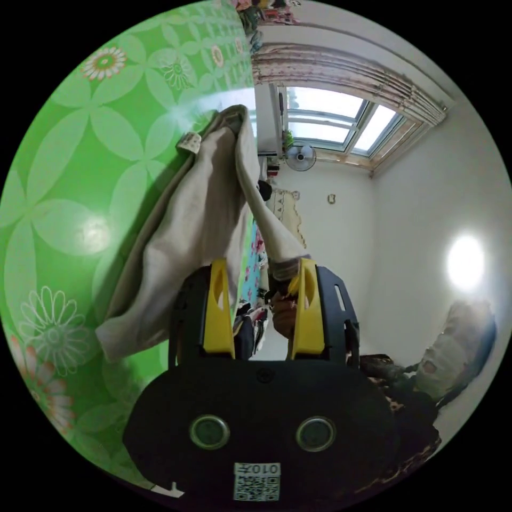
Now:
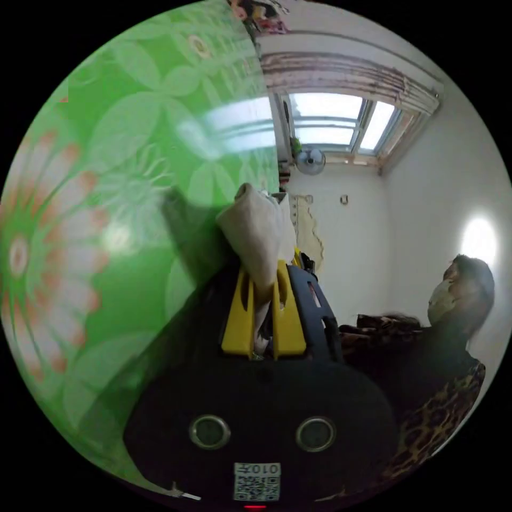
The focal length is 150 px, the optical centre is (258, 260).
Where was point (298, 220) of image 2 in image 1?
[283, 215]
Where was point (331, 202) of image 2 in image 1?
[318, 200]
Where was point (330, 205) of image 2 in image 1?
[317, 202]
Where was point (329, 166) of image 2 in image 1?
[320, 163]
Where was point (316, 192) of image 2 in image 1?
[303, 188]
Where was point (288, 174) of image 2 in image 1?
[276, 168]
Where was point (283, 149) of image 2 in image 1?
[274, 141]
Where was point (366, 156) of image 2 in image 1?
[358, 156]
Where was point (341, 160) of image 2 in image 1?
[332, 158]
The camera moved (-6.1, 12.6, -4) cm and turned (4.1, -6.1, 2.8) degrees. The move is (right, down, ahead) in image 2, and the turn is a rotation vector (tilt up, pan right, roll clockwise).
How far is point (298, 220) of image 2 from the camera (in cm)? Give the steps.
Same point in image 1: (283, 215)
Lens distortion: small
Corrected for the turn = (283, 215) rotated by (-4.1, 6.1, -2.8) degrees = (297, 224)
Shift in y = 224 - 220 = 4 px, too small to triangulate
Estimated depth ≈ 349.1 cm
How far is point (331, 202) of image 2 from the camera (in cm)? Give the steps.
Same point in image 1: (318, 200)
Lens distortion: too large to triangulate
Estimated depth ≈ 337.2 cm
